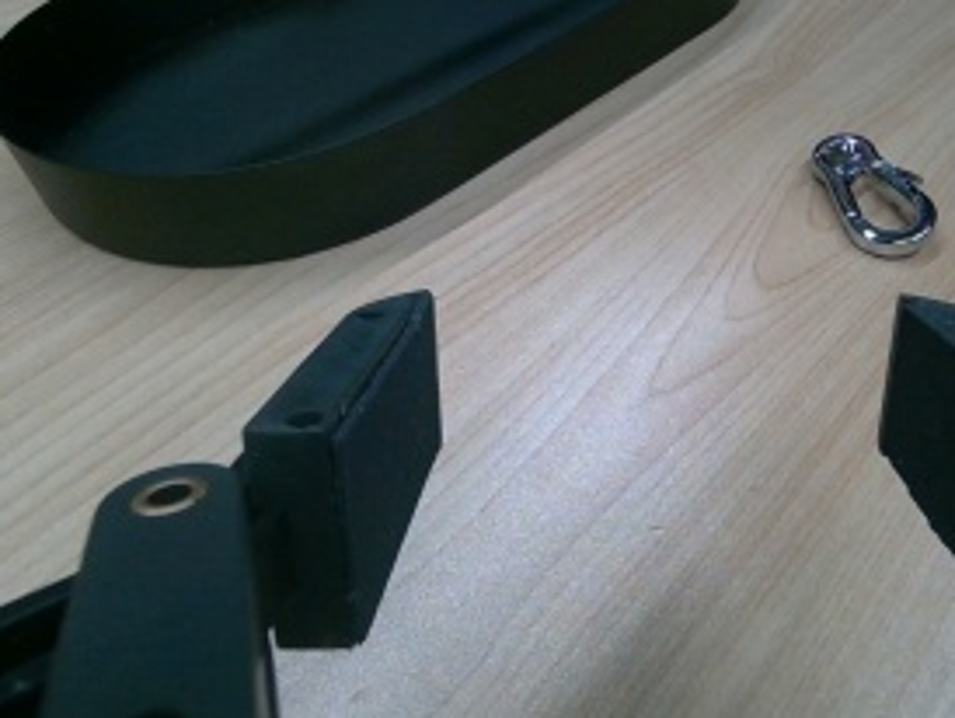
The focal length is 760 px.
Question: Exceeds 1.3 cm in width: the silver clip near (848, 158)? Reply YES or NO.
Answer: YES

Question: Need depth of the silver clip near (848, 158) from the camera. (in centimetres) Roughly is fine. Just the number.
Answer: 22

